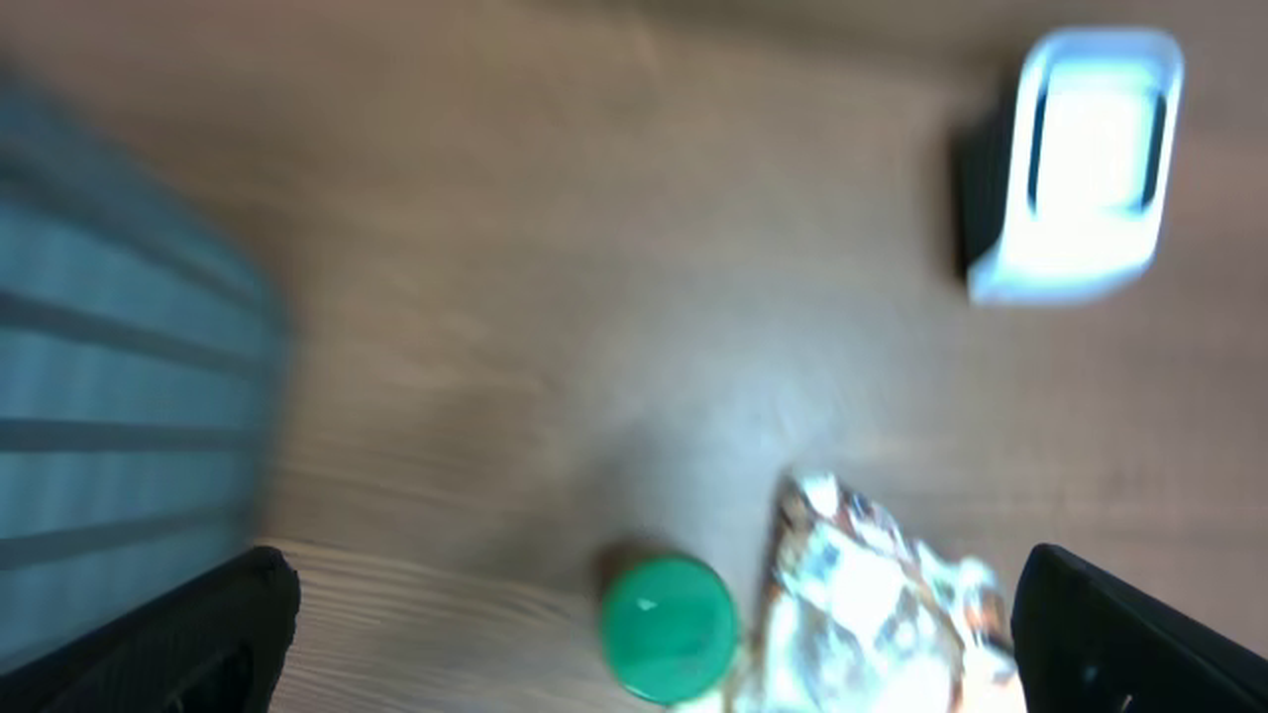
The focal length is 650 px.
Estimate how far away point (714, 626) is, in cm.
29.0
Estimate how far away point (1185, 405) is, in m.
0.400
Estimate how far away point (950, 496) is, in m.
0.388
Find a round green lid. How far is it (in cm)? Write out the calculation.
Pixel: (666, 616)
Edges: (608, 660), (730, 599)
Size in pixels = √((730 − 608)² + (660 − 599)²) = 136 px
Real size ≈ 6.3 cm
Distance = focal length × real size ÷ size in pixels = 650 × 6.3 ÷ 136 = 30.1 cm
